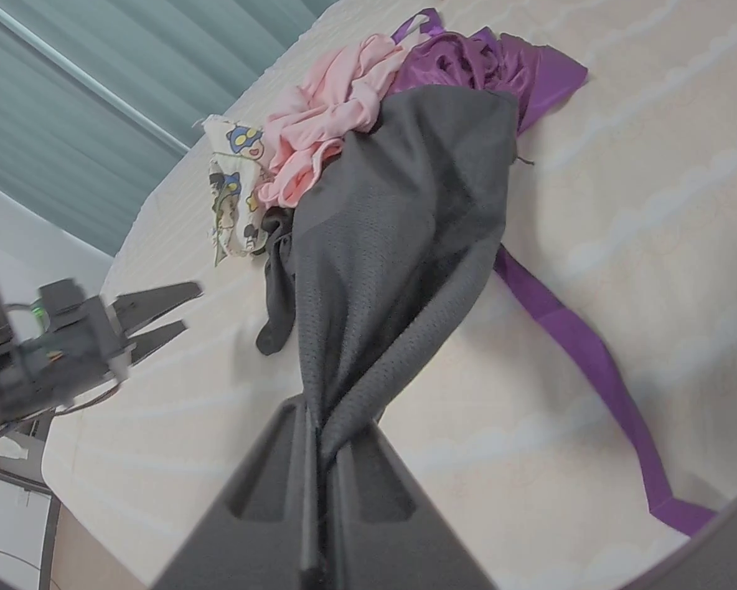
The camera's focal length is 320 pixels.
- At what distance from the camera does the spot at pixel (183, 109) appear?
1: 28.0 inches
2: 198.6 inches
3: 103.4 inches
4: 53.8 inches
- 4: 53.8 inches
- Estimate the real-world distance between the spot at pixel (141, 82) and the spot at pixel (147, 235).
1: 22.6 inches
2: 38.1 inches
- 2: 38.1 inches
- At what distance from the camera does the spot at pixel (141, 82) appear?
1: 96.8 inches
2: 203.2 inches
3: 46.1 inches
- 3: 46.1 inches
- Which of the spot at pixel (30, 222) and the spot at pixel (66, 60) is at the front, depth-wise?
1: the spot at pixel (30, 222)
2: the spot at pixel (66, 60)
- 2: the spot at pixel (66, 60)
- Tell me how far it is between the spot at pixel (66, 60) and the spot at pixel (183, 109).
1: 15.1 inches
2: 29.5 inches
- 2: 29.5 inches
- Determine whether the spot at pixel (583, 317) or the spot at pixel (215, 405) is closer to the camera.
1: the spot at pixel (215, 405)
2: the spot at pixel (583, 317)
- 2: the spot at pixel (583, 317)
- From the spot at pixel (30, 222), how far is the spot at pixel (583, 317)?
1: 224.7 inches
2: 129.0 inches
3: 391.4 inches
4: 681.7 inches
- 2: 129.0 inches
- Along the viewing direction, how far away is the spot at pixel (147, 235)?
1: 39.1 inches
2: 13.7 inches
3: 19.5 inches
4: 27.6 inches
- 1: 39.1 inches
